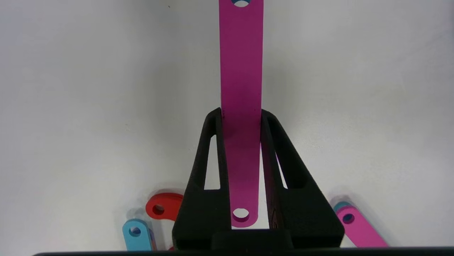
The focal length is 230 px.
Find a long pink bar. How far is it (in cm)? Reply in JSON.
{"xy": [240, 19], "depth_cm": 10.5}
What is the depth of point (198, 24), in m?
0.160
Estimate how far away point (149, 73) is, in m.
0.167
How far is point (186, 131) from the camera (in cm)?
17.6
